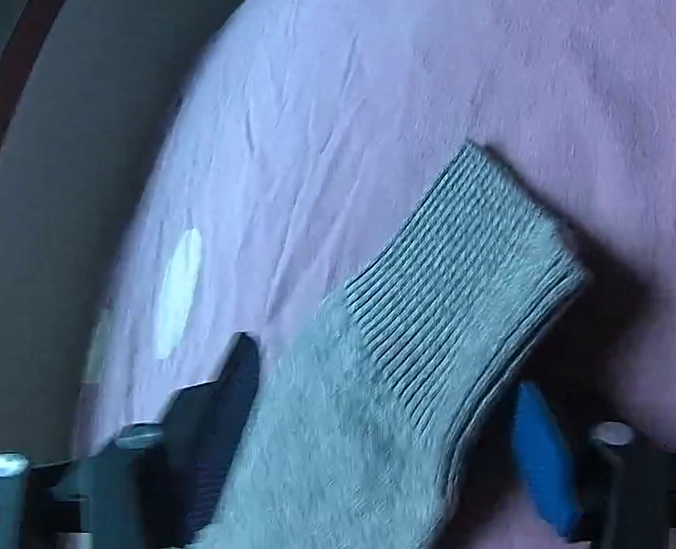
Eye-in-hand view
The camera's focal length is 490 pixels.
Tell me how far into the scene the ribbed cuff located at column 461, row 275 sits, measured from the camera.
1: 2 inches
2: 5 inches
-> 2
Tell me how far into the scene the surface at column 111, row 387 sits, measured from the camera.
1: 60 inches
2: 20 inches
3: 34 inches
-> 2
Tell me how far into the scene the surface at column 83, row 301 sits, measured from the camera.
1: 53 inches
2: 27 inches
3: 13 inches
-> 2
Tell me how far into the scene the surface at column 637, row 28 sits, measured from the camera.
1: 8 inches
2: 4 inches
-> 2
